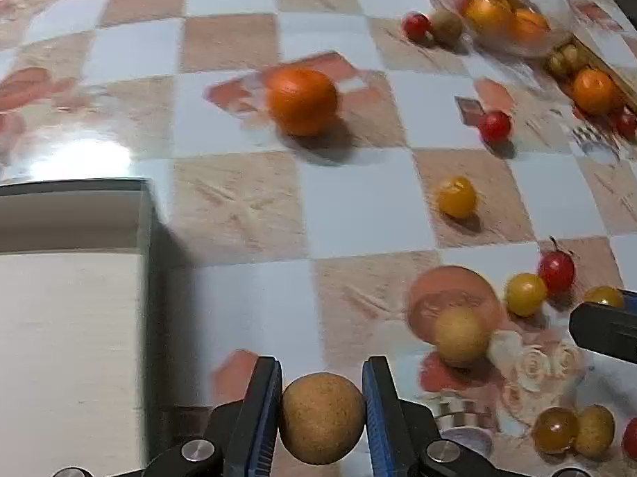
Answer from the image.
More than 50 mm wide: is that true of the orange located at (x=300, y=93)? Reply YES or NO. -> NO
